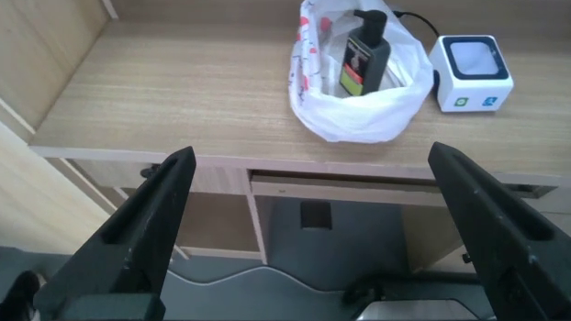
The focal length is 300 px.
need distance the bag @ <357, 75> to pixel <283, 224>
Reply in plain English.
The straight-line distance between the bag @ <357, 75> and pixel <283, 224> is 30.2 inches.
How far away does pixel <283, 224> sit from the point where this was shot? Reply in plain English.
From the viewpoint of this photo, pixel <283, 224> is 44.0 inches away.
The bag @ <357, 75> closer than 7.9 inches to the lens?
no
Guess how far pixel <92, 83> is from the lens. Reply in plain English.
The scene depth at pixel <92, 83> is 19.7 inches.
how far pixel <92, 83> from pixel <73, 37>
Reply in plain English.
distance from pixel <92, 83> to pixel <73, 37> is roughly 3.7 inches
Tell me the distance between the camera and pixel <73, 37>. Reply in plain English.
The camera's distance to pixel <73, 37> comes out to 20.3 inches.
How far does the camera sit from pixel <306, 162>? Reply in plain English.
The distance from the camera to pixel <306, 162> is 16.7 inches.
